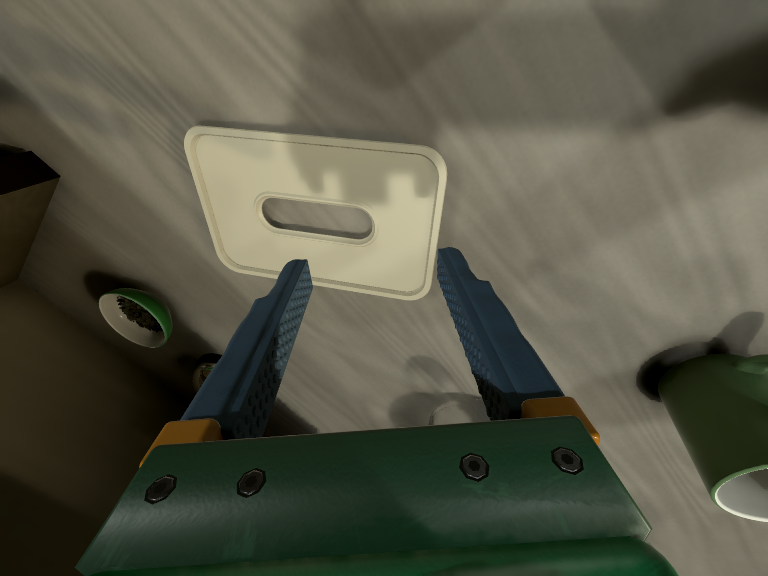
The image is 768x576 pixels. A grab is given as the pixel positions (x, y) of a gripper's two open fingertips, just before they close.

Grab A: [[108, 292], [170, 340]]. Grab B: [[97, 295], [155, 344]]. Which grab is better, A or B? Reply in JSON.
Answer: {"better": "A", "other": "slips"}

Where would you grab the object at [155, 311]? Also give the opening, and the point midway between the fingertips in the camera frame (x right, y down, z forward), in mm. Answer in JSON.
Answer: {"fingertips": [[125, 275], [184, 331]], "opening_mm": 90, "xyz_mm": [-273, 20, 392]}

